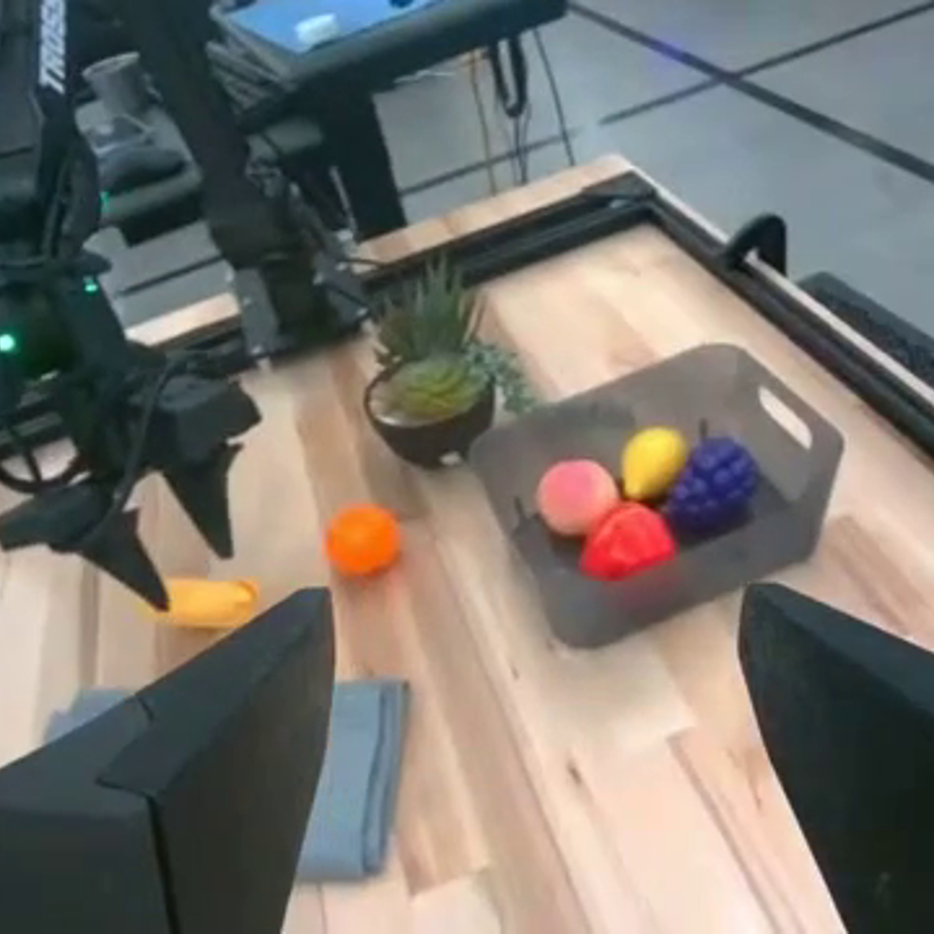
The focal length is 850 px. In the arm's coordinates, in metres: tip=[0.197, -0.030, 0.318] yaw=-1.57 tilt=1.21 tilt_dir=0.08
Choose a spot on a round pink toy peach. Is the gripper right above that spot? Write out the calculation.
Round pink toy peach: at (574, 489)
Spot straight below the gripper: below the image
Offset right in the image ≈ 0.005 m
Offset up in the image ≈ 0.331 m
Image right, in the arm's axes = (cos(yaw), sin(yaw)) = (cos(-1.57), sin(-1.57)) = (0.001, -1.000)
Image up, in the arm's axes = (-sin(yaw), cos(yaw)) = (1.000, 0.001)
Move = offset right × image right + offset up × image up = 0.005 × (0.001, -1.000) + 0.331 × (1.000, 0.001) = (0.331, -0.005) m
Target = tip + move = (0.197, -0.030) + (0.331, -0.005) = (0.528, -0.035) m
Length of the move = √(0.331² + (-0.005)²) = 0.331 m
Lined up (within 0.02 m)? 0.331 ≥ 0.02, so no
